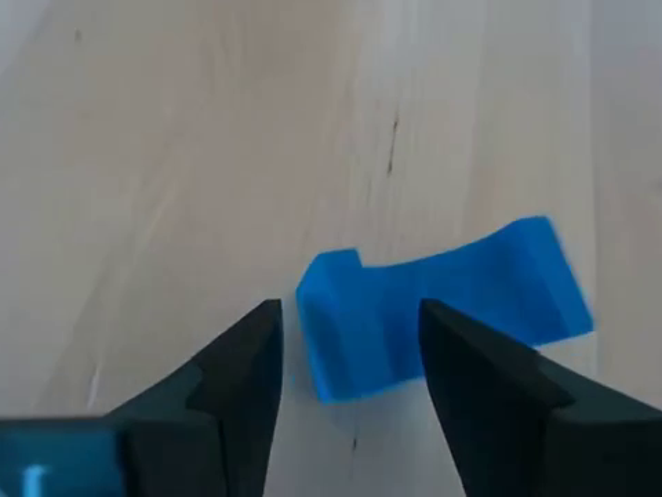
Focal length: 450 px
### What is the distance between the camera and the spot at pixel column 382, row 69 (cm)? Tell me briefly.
Approximately 15.4 centimetres.

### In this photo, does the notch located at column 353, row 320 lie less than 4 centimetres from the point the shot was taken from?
no

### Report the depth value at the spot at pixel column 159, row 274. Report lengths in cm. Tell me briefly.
Depth: 11.0 centimetres.

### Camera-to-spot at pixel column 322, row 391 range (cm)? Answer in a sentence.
The camera is 10.6 centimetres from the spot at pixel column 322, row 391.

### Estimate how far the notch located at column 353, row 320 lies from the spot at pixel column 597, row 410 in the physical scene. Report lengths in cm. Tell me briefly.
Around 5.9 centimetres.

